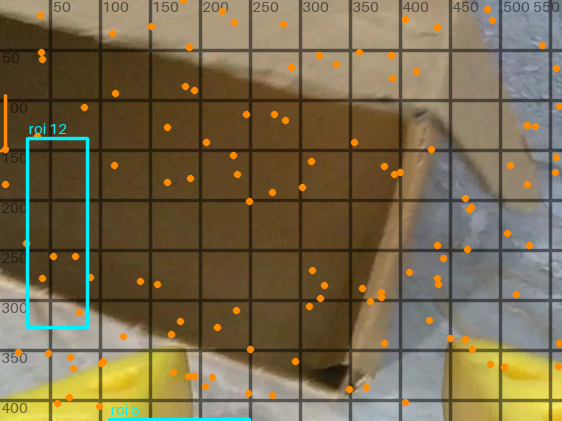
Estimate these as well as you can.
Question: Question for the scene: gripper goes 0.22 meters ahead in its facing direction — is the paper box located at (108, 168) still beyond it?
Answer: no

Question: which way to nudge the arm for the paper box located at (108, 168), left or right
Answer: Confirmed: left.

